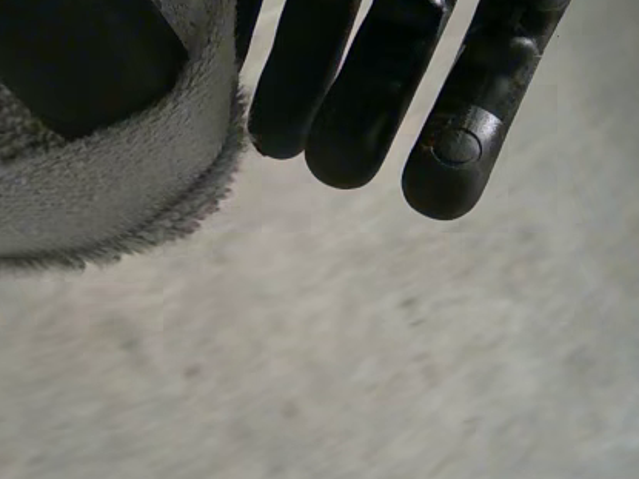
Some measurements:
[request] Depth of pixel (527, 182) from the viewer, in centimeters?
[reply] 87.6 cm
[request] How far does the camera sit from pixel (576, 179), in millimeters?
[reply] 933 mm
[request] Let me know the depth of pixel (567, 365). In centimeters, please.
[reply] 82.1 cm
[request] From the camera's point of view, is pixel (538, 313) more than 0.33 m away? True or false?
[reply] true
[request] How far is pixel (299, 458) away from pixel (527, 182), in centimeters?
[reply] 50.5 cm
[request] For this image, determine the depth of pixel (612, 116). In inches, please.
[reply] 40.1 in
